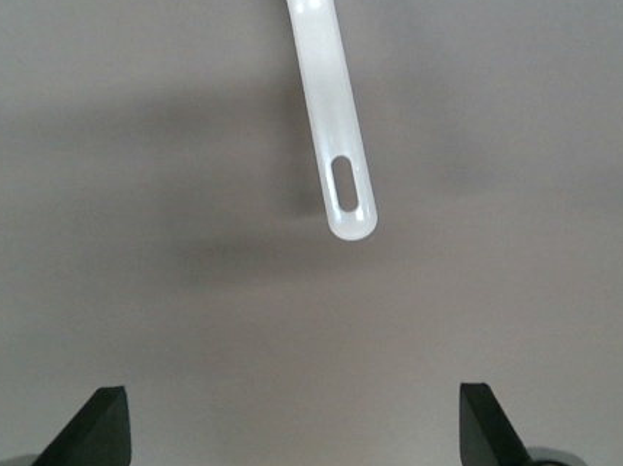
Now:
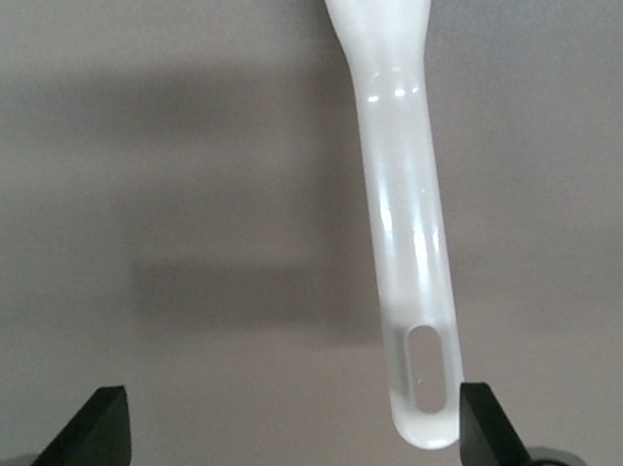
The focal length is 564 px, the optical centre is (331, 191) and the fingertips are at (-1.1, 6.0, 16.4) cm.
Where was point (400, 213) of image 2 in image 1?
[326, 89]
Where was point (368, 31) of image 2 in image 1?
out of view
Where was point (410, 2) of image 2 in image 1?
out of view
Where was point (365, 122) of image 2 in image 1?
[296, 30]
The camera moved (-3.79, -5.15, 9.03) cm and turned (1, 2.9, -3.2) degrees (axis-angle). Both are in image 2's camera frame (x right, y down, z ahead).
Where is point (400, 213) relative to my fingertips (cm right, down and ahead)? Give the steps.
In image 1: (326, 89)
Lens distortion: small
With the camera's turn undone = (326, 89) rotated by (-1, -2.9, 3.2) degrees = (303, 98)
Disparity in y = 98 − 213 = -115 px
Pixels from centre = 98 − 191 = -93 px
Depth = (focal length × move down − pixels from centre × move ahead) / disparity = (564 × (-5.15) − (-93) × 9.03) / (-115) = (-2904.6 − (-839.79)) / (-115) = -2064.81 / (-115) = 18.0 cm
Right of the camera = (x − centre x) × depth / focal length = (400 − 331) × 18.0 / 564 = 2.2 cm
Down from the camera = (y − centre y) × depth / focal length = (213 − 191) × 18.0 / 564 = 0.7 cm
Offset = (right, down, depth) − fingertips = (2.2, 0.7, 18.0) − (-1.1, 6.0, 16.4) = (3.3, -5.3, 1.6) cm
Would closing now pinch that exact spot? no
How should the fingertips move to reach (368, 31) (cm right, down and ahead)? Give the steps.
In image 1: out of view, so can't triangulate
Estimated depth ≈ 18.2 cm
Right of the camera = (x − centre x) × depth / focal length = (368 − 331) × 18.2 / 564 = 1.2 cm
Down from the camera = (y − centre y) × depth / focal length = (31 − 191) × 18.2 / 564 = -5.2 cm
Offset = (right, down, depth) − fingertips = (1.2, -5.2, 18.2) − (-1.1, 6.0, 16.4) = (2.3, -11.2, 1.8) cm
Would closing now pinch that exact spot? no
